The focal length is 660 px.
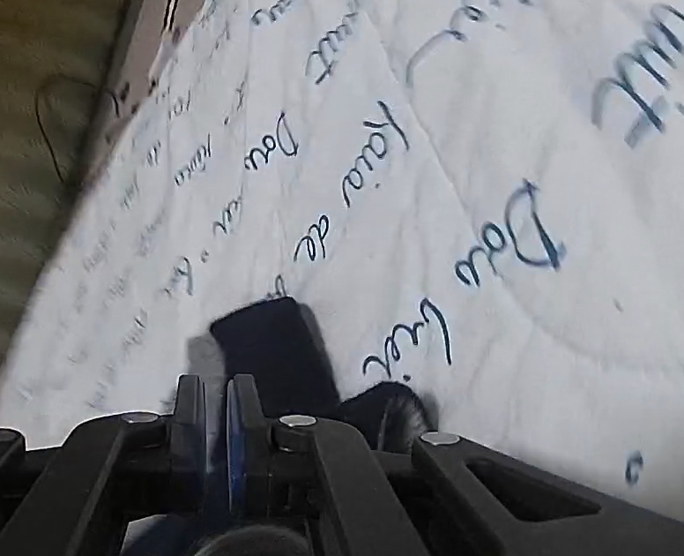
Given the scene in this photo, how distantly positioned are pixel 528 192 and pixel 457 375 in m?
0.046

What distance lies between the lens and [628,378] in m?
0.115

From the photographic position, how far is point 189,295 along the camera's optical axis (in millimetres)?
316

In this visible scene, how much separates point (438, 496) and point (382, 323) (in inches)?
4.09

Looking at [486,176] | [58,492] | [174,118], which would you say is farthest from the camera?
[174,118]

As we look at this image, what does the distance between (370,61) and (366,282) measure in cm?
7.8

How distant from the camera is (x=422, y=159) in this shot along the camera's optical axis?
18.5 centimetres

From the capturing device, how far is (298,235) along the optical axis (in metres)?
0.242

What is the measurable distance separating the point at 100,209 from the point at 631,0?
0.465 meters

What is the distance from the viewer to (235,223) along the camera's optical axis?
28.9 centimetres

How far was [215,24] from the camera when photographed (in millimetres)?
377

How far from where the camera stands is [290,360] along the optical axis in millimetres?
202

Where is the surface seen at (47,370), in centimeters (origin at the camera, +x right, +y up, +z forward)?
(-27.9, -9.2, 58.0)

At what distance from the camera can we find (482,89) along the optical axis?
0.168 meters

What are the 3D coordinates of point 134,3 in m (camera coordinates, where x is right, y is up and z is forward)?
(-0.332, 0.455, 0.980)

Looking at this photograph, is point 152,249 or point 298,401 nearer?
point 298,401

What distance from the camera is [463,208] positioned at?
0.550ft

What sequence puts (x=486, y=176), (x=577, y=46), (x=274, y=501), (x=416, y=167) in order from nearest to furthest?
(x=274, y=501) < (x=577, y=46) < (x=486, y=176) < (x=416, y=167)

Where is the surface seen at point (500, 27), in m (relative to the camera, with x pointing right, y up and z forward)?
(0.045, 0.066, 0.165)

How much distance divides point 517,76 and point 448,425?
8.7cm

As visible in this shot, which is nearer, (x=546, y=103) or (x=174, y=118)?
(x=546, y=103)

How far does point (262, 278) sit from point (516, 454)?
0.147 meters

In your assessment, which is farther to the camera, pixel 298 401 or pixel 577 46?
pixel 298 401
